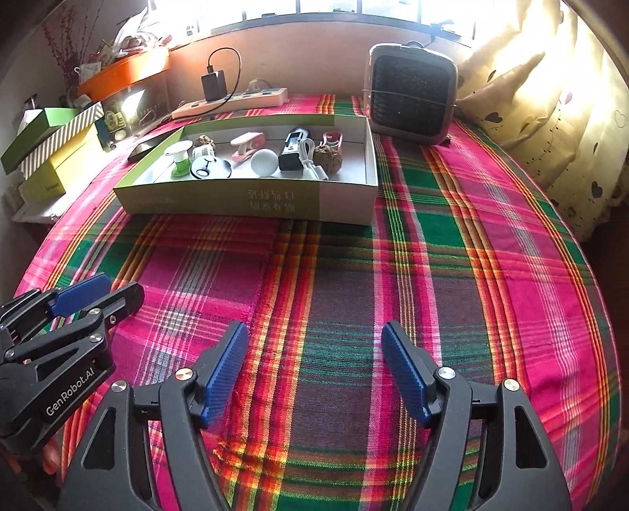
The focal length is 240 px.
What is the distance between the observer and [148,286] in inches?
5.65

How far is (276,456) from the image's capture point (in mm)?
84

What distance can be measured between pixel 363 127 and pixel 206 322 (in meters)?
0.247

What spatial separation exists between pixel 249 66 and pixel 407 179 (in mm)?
531

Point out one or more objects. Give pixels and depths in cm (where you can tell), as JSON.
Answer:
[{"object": "white ball", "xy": [264, 163], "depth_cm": 20.4}, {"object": "small heater", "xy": [411, 92], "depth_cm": 21.7}, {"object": "white cable", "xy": [311, 163]}, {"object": "pink clip", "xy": [246, 146], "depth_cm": 22.7}, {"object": "shallow green-and-white cardboard box", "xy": [252, 204], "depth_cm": 16.9}]

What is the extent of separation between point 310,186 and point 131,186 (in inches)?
6.41

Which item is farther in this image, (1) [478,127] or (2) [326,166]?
(1) [478,127]

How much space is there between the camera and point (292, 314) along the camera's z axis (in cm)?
13.2

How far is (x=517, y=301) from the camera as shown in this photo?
0.128 meters

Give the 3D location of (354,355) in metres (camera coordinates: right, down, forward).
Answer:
(0.021, 0.046, 0.116)

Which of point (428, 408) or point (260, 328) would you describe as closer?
point (428, 408)

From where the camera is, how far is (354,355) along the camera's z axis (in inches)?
4.58

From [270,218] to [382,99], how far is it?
0.698ft

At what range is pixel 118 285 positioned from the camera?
144 mm

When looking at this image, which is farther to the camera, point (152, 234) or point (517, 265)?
point (152, 234)

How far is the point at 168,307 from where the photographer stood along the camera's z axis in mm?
134

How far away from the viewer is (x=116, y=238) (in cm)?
17.7

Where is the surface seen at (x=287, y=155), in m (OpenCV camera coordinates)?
(-0.023, -0.099, 0.206)
